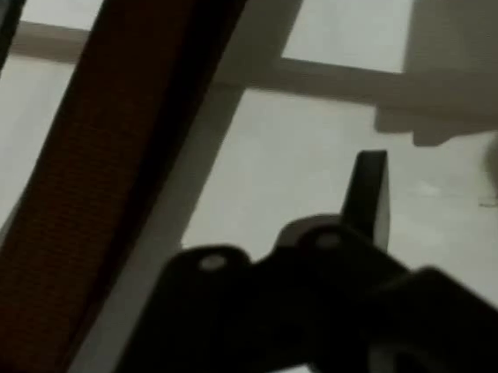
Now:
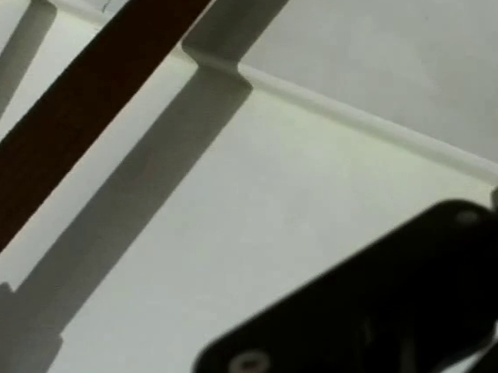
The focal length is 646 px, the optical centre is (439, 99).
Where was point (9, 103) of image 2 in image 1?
out of view
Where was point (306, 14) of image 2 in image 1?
out of view
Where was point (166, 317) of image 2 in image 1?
out of view
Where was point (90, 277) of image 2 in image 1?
out of view
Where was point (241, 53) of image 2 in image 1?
out of view
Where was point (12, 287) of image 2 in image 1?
out of view
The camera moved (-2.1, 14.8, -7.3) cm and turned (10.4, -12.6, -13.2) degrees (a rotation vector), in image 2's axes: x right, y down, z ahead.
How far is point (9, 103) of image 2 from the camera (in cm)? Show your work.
In image 1: out of view, so can't triangulate
Depth ≈ 27.6 cm
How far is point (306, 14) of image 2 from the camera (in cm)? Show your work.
In image 1: out of view, so can't triangulate
Depth ≈ 25.2 cm
